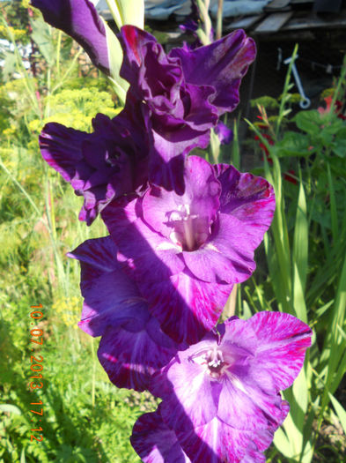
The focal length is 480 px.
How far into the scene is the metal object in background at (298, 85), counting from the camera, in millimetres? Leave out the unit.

1592

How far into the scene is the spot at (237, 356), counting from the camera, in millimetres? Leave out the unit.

330

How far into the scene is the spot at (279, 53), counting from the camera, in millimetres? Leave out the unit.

1615

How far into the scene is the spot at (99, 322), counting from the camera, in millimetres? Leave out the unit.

321

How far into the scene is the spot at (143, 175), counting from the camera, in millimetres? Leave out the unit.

283

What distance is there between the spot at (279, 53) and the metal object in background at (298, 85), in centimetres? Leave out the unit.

13.3

